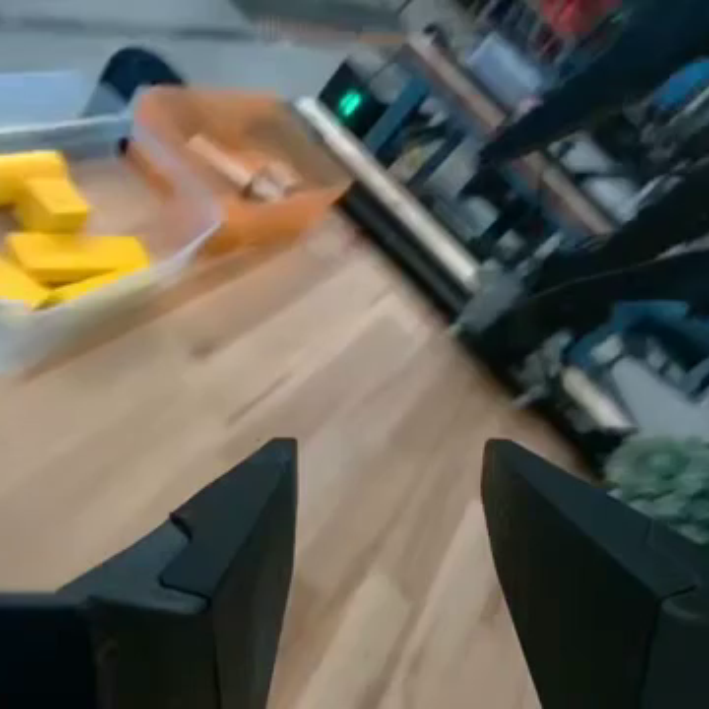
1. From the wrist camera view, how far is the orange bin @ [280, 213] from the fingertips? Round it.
45 cm.
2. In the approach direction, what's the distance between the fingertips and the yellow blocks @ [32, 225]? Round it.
30 cm.
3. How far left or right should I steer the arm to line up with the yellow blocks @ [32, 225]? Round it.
Left 21 cm.
